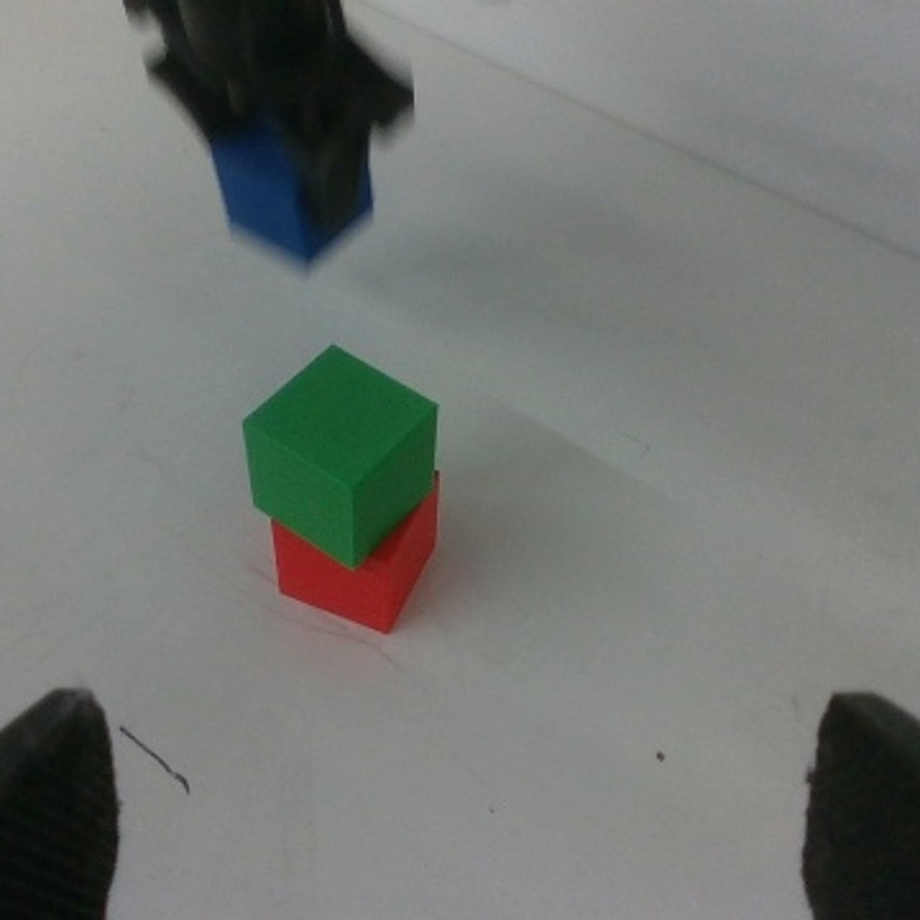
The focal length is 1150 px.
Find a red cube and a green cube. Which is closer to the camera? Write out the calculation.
Red cube: at (364, 591), depth ~ 45.9 cm
Green cube: at (341, 433), depth ~ 41.2 cm
Compare the depths: 41.2 < 45.9
Answer: green cube
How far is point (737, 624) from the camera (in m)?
0.481
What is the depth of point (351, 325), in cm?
57.7
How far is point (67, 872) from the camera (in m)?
0.103
